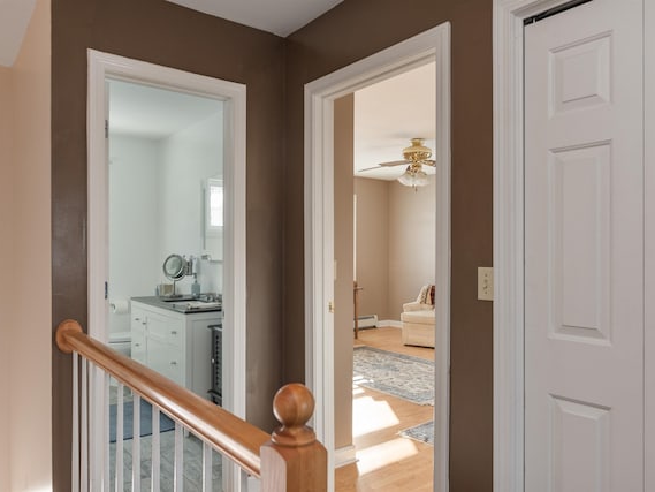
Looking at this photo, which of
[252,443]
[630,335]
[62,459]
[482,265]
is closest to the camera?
[252,443]

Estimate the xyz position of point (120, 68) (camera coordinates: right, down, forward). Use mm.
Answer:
(-913, -781, 2272)

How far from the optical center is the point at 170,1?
2.42m

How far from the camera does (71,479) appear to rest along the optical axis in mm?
2116

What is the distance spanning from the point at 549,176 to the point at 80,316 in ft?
6.17

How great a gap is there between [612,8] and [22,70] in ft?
9.05

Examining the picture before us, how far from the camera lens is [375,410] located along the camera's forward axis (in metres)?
4.17

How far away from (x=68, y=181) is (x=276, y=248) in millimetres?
1066

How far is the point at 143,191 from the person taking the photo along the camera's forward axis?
5778mm

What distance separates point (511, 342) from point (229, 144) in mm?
1667

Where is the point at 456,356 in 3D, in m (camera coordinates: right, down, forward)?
(0.47, 0.40, 1.88)

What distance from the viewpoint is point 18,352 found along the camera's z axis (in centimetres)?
282

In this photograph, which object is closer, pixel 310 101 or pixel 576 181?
pixel 576 181

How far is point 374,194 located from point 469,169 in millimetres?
6956

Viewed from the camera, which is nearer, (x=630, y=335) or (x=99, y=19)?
(x=630, y=335)

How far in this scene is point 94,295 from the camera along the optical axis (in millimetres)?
2176

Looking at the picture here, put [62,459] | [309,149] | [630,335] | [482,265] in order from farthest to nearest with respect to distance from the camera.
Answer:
[309,149] > [62,459] > [482,265] > [630,335]

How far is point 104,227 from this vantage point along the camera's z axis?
2.21 meters

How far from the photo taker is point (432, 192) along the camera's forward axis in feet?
27.0

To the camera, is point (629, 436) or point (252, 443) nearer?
point (252, 443)

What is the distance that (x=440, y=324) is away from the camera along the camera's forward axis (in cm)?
193

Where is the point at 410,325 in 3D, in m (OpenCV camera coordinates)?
(1.13, 1.08, 7.05)

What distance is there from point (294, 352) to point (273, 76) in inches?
58.0
